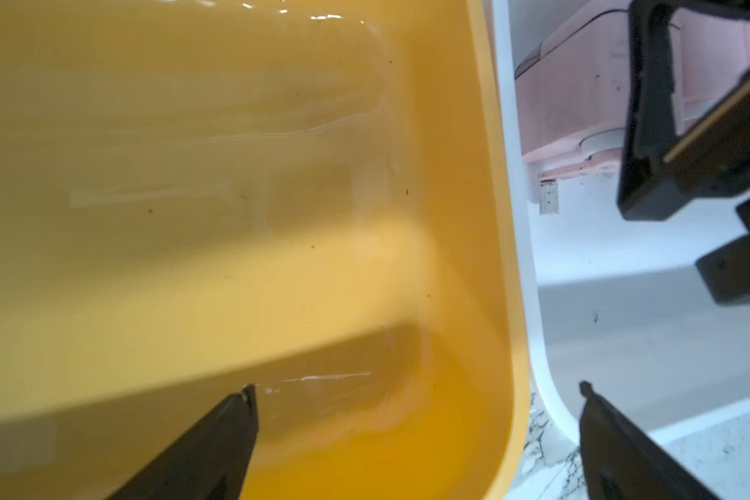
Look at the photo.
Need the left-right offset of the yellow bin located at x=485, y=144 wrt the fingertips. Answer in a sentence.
The off-center distance of the yellow bin located at x=485, y=144 from the gripper centerline is 0.03 m right.
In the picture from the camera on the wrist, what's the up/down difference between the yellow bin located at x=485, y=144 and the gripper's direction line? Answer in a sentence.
In the wrist view, the vertical jog that puts the tool tip in line with the yellow bin located at x=485, y=144 is 0.05 m up.
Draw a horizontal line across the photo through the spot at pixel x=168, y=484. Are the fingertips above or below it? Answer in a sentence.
The fingertips appear above the spot at pixel x=168, y=484 in the photo.
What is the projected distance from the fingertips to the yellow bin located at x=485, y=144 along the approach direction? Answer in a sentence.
The axial distance from the jaws to the yellow bin located at x=485, y=144 is 0.07 m.
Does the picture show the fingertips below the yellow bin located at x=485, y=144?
Yes.
